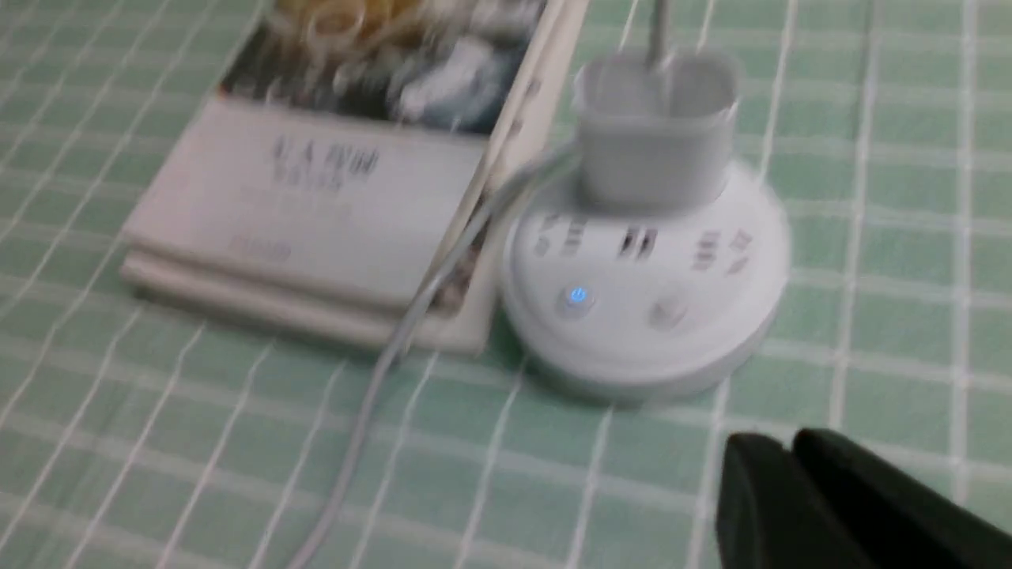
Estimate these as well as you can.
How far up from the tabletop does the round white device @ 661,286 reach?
2.1 inches
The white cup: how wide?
2.7 inches
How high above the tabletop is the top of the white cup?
3.6 inches
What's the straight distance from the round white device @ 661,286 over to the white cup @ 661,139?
2.6 inches
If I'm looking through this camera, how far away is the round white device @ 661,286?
13.1 inches
